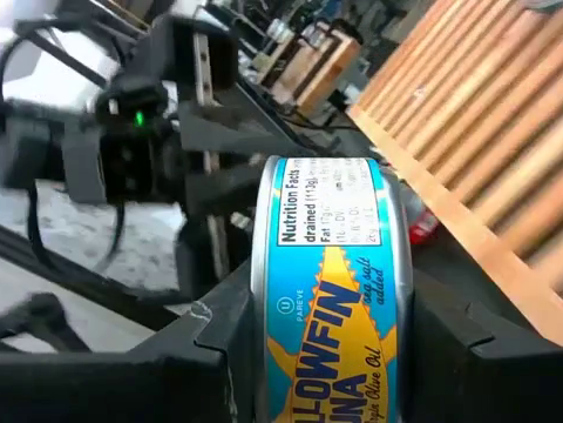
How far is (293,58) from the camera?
2.129 m

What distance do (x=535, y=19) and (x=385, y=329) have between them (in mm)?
293

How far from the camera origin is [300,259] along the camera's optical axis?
7.9 cm

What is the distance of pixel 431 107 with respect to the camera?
1.051ft

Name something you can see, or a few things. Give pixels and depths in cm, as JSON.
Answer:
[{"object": "labelled wall", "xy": [329, 270], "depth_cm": 7.7}]

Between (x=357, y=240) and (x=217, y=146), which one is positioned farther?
(x=217, y=146)

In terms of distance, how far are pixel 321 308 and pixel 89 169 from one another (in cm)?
21.9

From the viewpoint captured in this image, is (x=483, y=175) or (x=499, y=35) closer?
(x=483, y=175)

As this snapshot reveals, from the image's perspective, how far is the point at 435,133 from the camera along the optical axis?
29.1cm

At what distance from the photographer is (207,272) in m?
0.263

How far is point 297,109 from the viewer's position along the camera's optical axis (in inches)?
63.03

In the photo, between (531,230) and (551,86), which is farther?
(551,86)

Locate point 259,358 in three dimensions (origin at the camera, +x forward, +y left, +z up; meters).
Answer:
(0.077, 0.004, -0.030)

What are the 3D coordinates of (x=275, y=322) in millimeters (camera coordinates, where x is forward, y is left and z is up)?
(77, 1, -22)

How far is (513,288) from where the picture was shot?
0.167m

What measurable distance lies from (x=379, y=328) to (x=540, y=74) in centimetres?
22.9

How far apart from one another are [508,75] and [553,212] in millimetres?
126

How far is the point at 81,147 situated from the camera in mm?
245
